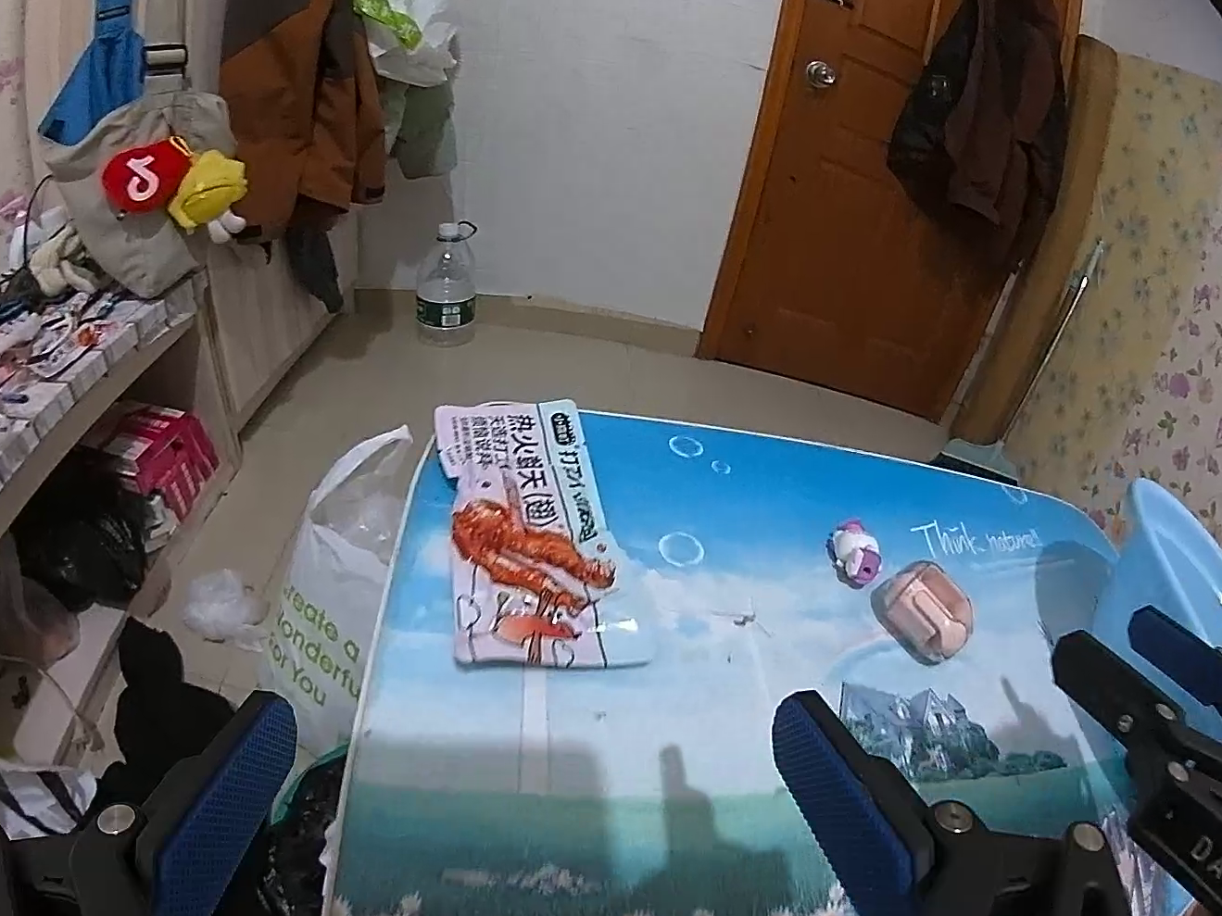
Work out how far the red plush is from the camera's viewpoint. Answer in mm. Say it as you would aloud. Five hundred three millimetres.
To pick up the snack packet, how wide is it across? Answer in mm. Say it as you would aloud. Sixty-six millimetres.
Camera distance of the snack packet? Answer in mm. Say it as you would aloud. Two hundred eleven millimetres.
